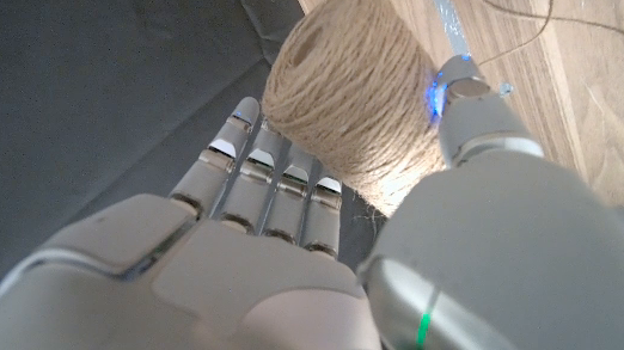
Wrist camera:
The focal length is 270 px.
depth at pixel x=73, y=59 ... 0.385 meters
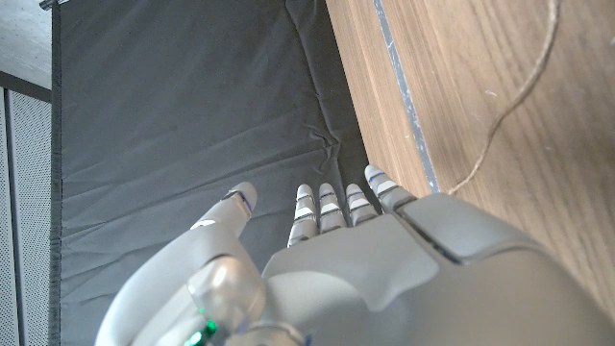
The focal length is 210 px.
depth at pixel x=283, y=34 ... 0.561 meters
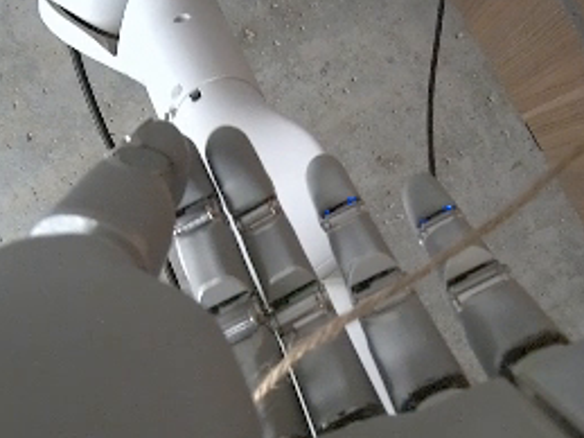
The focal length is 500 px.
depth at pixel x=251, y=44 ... 0.761 meters
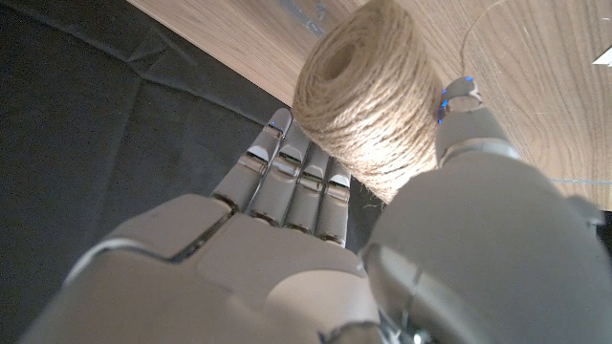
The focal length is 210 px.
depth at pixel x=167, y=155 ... 0.444 meters
